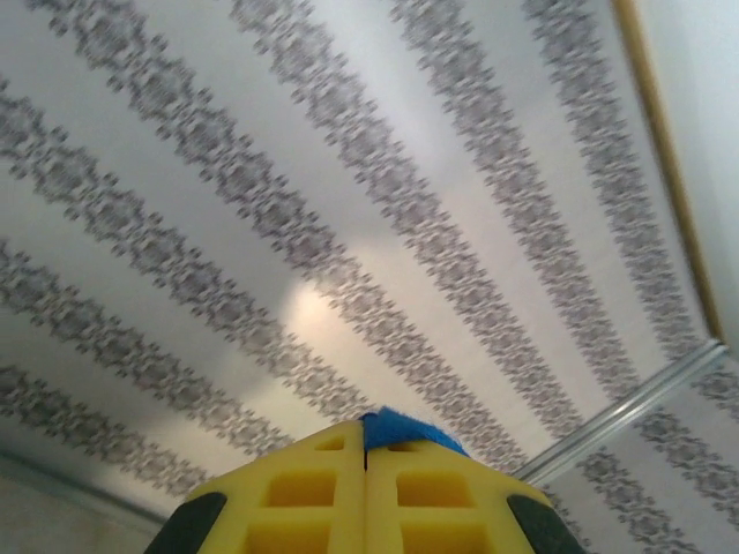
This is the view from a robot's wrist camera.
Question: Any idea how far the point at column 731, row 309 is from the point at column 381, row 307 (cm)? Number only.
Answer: 65.5

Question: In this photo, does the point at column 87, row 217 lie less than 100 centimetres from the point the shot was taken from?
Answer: yes

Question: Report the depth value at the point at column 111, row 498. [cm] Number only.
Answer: 66.5

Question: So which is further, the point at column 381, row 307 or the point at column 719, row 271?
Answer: point at column 719, row 271

